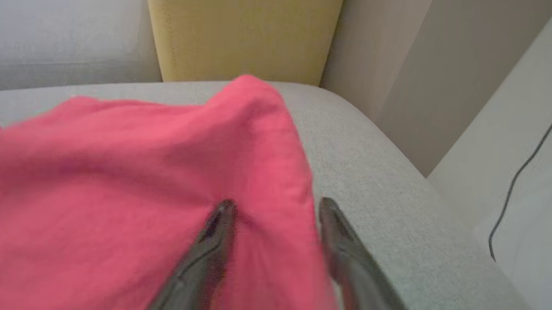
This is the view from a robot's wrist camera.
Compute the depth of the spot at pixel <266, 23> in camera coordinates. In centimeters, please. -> 41.4 centimeters
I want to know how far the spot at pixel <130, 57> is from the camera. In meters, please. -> 0.464 meters
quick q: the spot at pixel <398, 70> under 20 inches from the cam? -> Yes
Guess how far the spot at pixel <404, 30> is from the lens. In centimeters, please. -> 37.3 centimeters
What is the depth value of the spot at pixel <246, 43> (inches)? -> 16.7 inches
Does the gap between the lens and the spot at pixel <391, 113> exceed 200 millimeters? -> Yes
